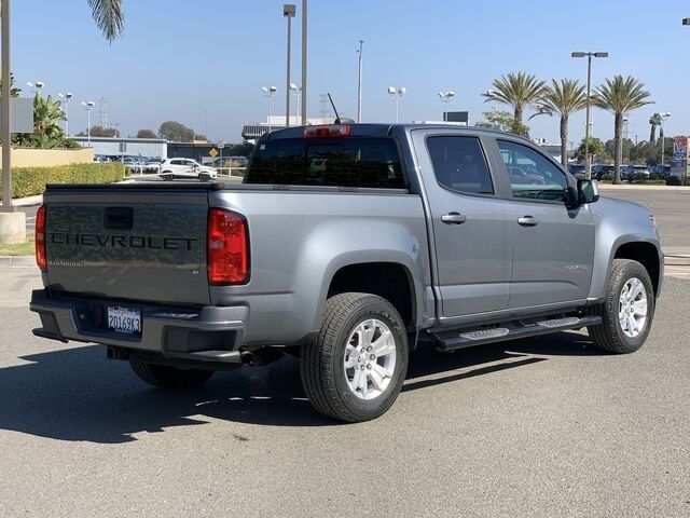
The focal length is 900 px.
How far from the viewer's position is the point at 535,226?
722 centimetres

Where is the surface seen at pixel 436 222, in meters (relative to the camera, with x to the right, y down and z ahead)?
(0.65, -0.26, 6.37)

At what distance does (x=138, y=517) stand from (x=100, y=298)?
6.09 feet

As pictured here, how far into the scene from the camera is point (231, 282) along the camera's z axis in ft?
17.1

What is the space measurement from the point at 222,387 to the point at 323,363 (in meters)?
1.69

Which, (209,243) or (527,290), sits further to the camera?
(527,290)

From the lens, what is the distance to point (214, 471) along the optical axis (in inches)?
198

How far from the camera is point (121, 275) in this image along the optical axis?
5.60 metres

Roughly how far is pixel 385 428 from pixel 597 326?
10.2 ft

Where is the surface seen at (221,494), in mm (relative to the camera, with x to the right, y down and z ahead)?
(-638, 1218, 4645)

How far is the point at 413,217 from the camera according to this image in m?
6.21

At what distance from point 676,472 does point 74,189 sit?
4065mm

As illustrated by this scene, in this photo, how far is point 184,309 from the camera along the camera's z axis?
211 inches

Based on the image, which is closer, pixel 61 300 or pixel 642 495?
pixel 642 495

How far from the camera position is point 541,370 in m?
7.65

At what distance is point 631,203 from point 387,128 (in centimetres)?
315

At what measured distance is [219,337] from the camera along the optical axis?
5.21 metres

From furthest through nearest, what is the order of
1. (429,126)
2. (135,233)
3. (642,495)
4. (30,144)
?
(30,144) > (429,126) > (135,233) > (642,495)

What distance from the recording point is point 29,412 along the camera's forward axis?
621 cm

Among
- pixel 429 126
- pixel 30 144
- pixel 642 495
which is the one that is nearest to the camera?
pixel 642 495

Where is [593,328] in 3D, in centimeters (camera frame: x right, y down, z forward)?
(227, 63, 819)

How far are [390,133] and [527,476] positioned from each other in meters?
2.75

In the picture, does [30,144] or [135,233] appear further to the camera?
[30,144]
